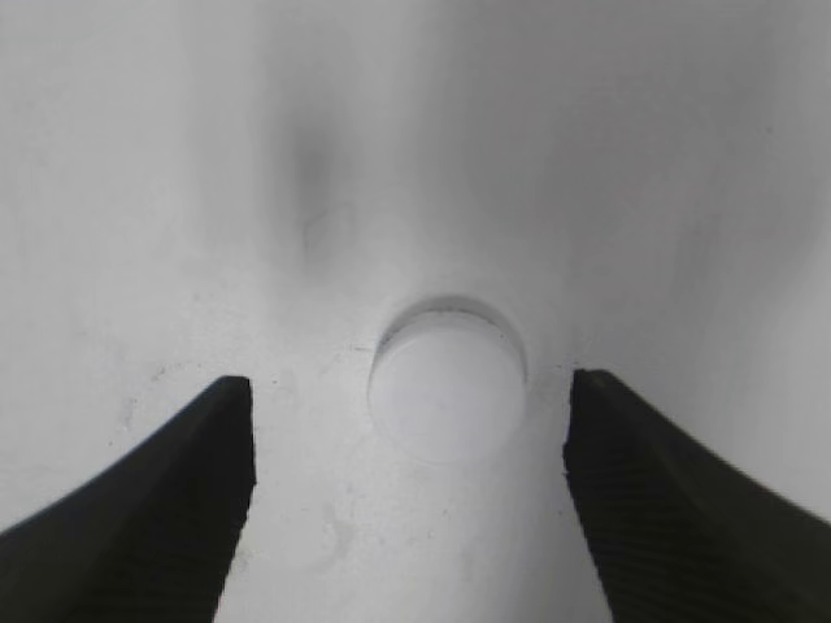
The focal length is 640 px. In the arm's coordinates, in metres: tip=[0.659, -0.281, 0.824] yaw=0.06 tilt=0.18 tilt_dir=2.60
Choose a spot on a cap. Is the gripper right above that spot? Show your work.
Cap: at (448, 379)
Going straight down, the gripper lands at: (433, 336)
Gap right in the image ≈ 0.004 m
Gap up in the image ≈ -0.011 m
Image right, in the arm's axes = (cos(yaw), sin(yaw)) = (cos(0.06), sin(0.06)) = (0.998, 0.060)
Image up, in the arm's axes = (-sin(yaw), cos(yaw)) = (-0.060, 0.998)
Move = gap right · image right + gap up · image up = 0.004 · (0.998, 0.060) + (-0.011) · (-0.060, 0.998) = (0.005, -0.011) m
New position = tip + move = (0.659, -0.281) + (0.005, -0.011) = (0.664, -0.292) m
Length of the move = √(0.005² + (-0.011)²) = 0.012 m
Lined up (within 0.02 m)? 0.012 < 0.02, so yes
